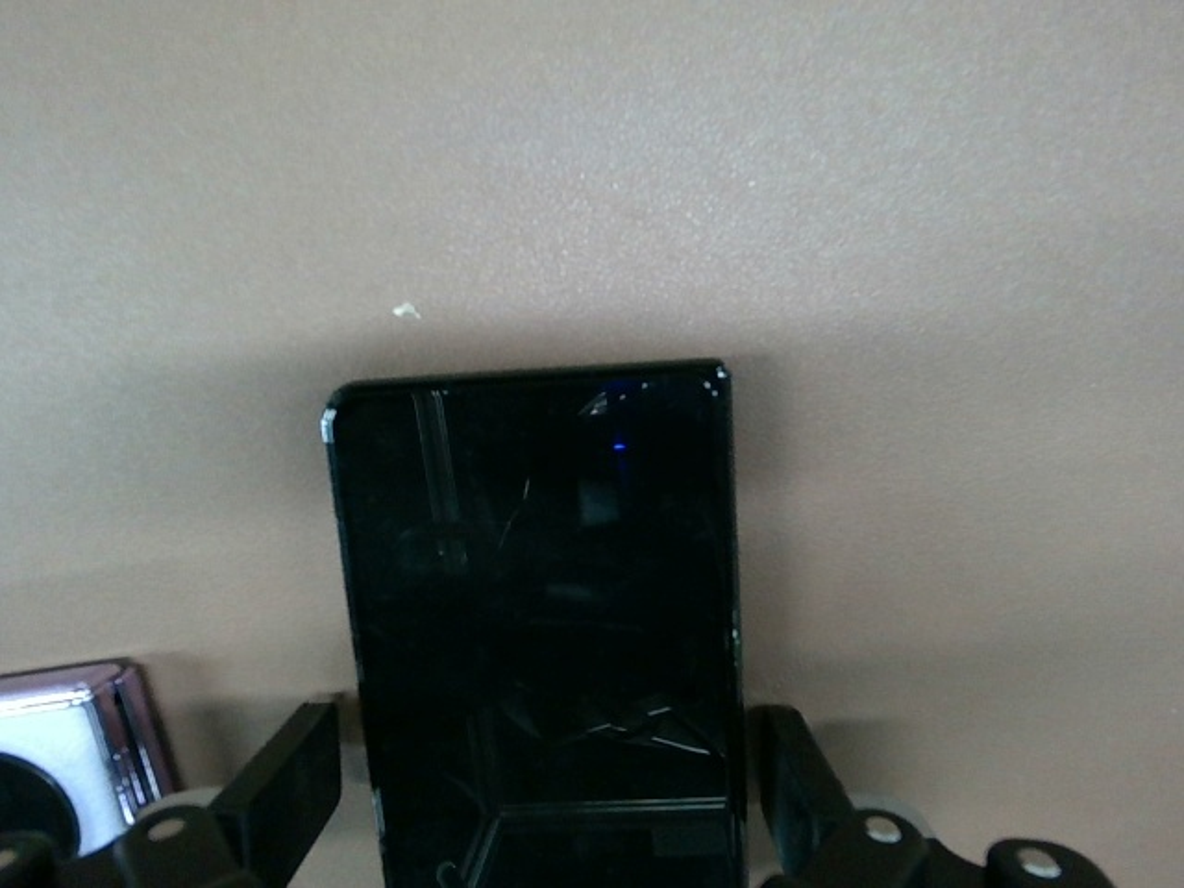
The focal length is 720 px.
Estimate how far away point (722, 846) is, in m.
0.13
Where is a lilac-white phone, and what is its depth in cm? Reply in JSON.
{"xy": [84, 742], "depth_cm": 13.4}
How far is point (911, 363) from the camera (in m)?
0.13
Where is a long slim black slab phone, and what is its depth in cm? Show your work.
Location: (542, 592)
Endpoints: (355, 638), (739, 623)
Size in pixels = √((739 - 355)² + (638 - 623)²) = 384 px
Actual size ≈ 6.8 cm
Distance from the camera = focal length × actual size / size in pixels = 720 × 6.8 / 384 = 12.8 cm
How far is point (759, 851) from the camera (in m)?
0.15
